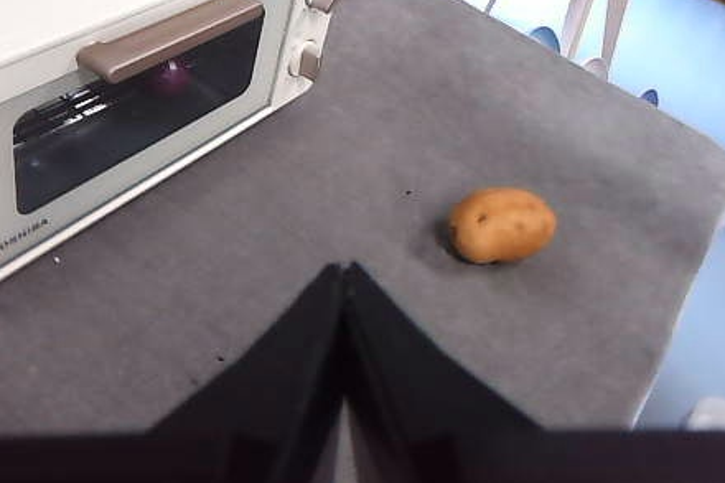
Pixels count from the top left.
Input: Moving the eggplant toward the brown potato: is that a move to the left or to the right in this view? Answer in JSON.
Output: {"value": "right"}
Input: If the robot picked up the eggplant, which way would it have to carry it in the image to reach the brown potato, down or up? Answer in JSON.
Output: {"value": "down"}
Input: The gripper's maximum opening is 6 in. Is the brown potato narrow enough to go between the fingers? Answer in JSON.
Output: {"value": true}
